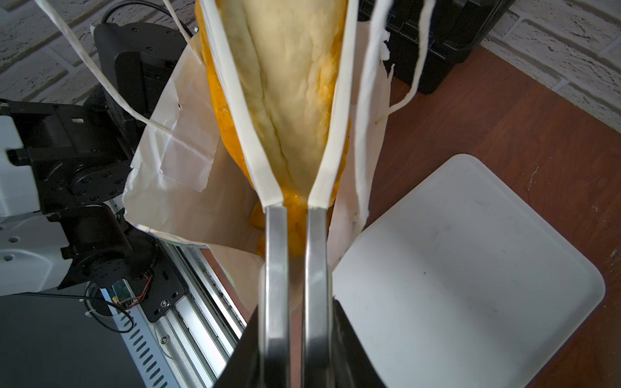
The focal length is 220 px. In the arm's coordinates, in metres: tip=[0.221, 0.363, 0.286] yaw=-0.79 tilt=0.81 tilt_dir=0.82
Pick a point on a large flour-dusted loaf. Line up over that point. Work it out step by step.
Large flour-dusted loaf: pixel (288, 84)
Where the gripper would land: (301, 314)
Error right in the picture ~ -0.003 m
Error up in the picture ~ 0.079 m
Picture right, in the arm's axes = (cos(yaw), sin(yaw)) = (cos(-0.79), sin(-0.79)) = (0.704, -0.710)
Picture up, in the arm's axes = (-sin(yaw), cos(yaw)) = (0.710, 0.704)
Move = error right * picture right + error up * picture up = -0.003 * (0.704, -0.710) + 0.079 * (0.710, 0.704) = (0.054, 0.058) m
Target = tip + move = (0.221, 0.363) + (0.054, 0.058) = (0.275, 0.421) m
Distance to move = sqrt(0.054**2 + 0.058**2) = 0.079 m
Lined up before the move (within 0.02 m)? 0.079 >= 0.02, so no
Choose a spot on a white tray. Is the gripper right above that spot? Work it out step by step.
White tray: pixel (470, 252)
Where the gripper would land: (301, 314)
Error right in the picture ~ 0.261 m
Error up in the picture ~ 0.047 m
Picture right, in the arm's axes = (cos(yaw), sin(yaw)) = (cos(-0.79), sin(-0.79)) = (0.704, -0.710)
Picture up, in the arm's axes = (-sin(yaw), cos(yaw)) = (0.710, 0.704)
Move = error right * picture right + error up * picture up = 0.261 * (0.704, -0.710) + 0.047 * (0.710, 0.704) = (0.217, -0.152) m
Target = tip + move = (0.221, 0.363) + (0.217, -0.152) = (0.438, 0.211) m
Distance to move = sqrt(0.217**2 + (-0.152)**2) = 0.265 m
Lined up (within 0.02 m)? 0.265 >= 0.02, so no
